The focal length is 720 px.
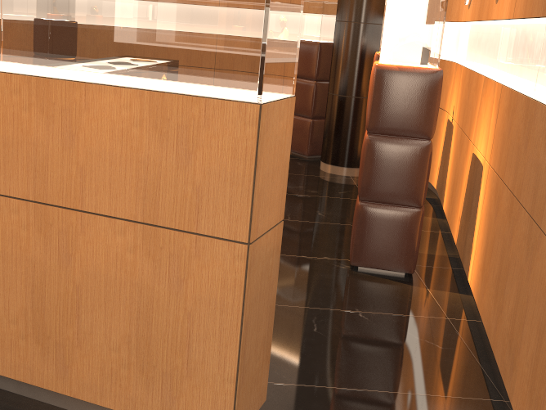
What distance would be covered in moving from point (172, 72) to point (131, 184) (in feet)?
1.53

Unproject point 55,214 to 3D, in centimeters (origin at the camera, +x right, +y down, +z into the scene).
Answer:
(-89, 4, 291)

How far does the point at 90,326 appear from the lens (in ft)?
9.74

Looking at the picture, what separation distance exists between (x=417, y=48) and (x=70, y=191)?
293 centimetres

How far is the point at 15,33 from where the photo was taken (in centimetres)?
280

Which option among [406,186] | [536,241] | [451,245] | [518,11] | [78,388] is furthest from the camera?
[451,245]

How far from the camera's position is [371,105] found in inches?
199

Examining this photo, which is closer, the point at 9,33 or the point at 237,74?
the point at 237,74

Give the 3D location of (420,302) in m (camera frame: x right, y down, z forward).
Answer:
(0.97, 0.64, 4.88)

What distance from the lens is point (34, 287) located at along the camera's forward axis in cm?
303

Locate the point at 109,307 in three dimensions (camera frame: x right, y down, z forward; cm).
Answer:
(-67, 41, 292)

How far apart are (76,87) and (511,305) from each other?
92.2 inches

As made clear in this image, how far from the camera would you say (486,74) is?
536cm

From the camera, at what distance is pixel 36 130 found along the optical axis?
2.86 meters

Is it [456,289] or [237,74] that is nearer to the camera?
[237,74]

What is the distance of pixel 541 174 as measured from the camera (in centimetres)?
337

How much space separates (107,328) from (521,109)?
97.4 inches

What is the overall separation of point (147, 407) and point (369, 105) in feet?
9.38

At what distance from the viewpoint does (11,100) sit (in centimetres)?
287

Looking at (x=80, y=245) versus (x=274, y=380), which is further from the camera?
(x=274, y=380)

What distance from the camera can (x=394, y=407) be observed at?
3501 millimetres

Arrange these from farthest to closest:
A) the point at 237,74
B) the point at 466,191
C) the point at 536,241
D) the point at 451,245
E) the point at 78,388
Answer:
the point at 451,245 → the point at 466,191 → the point at 536,241 → the point at 78,388 → the point at 237,74

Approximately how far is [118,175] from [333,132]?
601cm
